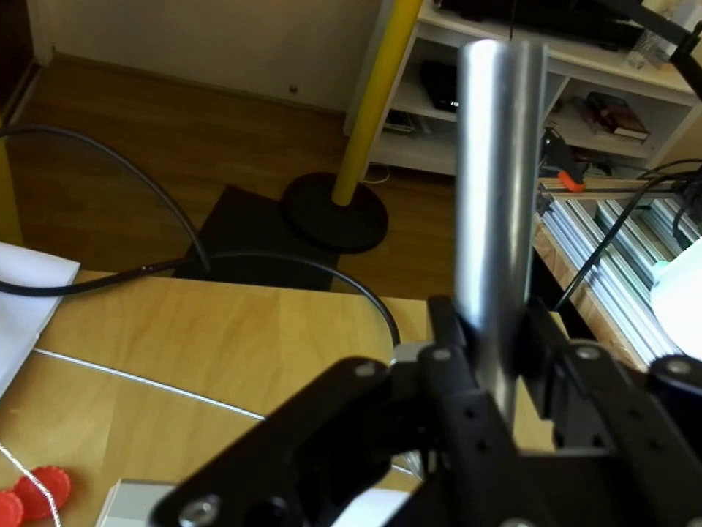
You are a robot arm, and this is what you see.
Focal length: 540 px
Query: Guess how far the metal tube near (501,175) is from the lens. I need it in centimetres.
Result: It's roughly 13.1 centimetres from the lens.
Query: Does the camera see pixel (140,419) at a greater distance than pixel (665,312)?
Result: No
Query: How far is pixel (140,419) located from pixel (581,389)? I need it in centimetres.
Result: Close to 36.1 centimetres.
